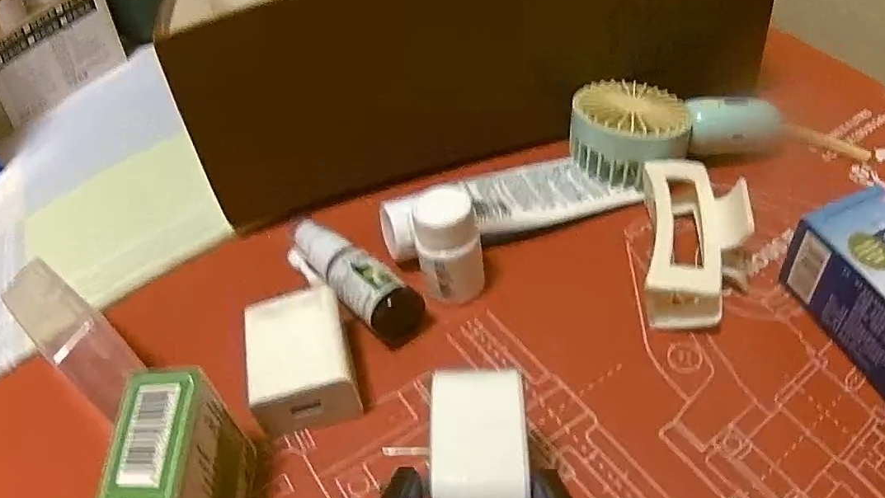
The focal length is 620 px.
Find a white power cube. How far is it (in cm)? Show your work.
Position in the image: (476, 433)
Opposite edges: (430, 467), (529, 467)
Span in the image = 529 - 430 = 99 px
Physical span ≈ 2.5 cm
Depth = focal length × physical span / span in the image = 620 × 2.5 / 99 = 15.7 cm
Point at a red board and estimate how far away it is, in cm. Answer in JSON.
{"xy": [746, 418], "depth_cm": 22.3}
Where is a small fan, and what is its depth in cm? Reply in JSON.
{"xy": [622, 124], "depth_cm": 28.3}
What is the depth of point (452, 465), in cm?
15.0
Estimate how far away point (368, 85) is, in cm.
27.3
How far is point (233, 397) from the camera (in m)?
0.249
